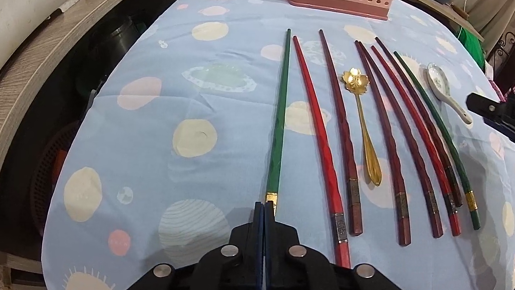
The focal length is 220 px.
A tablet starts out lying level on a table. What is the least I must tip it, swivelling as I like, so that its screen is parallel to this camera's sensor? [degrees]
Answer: about 30 degrees
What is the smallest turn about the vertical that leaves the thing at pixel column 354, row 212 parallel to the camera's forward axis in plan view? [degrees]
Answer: about 2 degrees
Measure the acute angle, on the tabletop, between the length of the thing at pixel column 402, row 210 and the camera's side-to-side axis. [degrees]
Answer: about 86 degrees
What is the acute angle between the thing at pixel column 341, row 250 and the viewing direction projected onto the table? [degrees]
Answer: about 8 degrees
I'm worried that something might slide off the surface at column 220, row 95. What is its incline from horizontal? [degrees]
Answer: about 0 degrees
